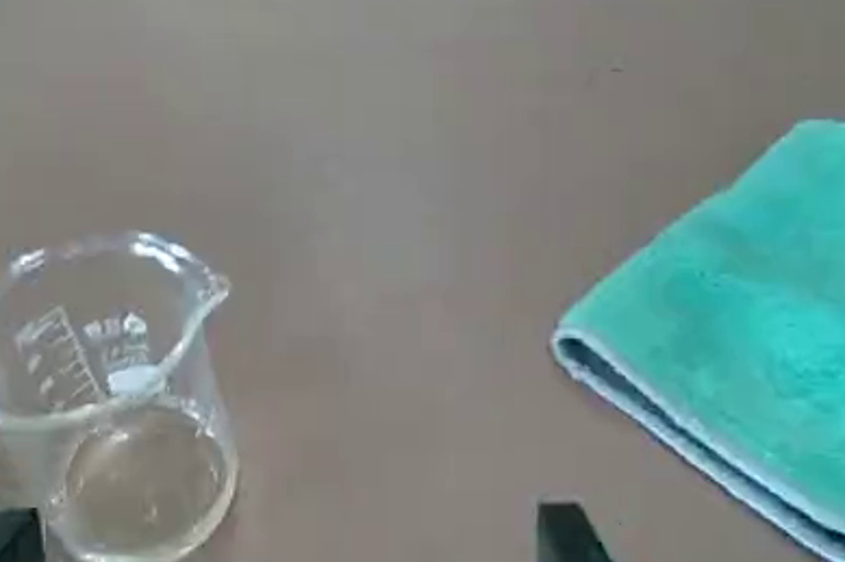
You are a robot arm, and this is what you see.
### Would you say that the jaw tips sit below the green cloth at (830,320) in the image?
Yes.

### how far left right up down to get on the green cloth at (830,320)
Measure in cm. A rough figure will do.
15 centimeters right, 1 centimeter up.

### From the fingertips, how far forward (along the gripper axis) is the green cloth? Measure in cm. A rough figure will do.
9 centimeters.

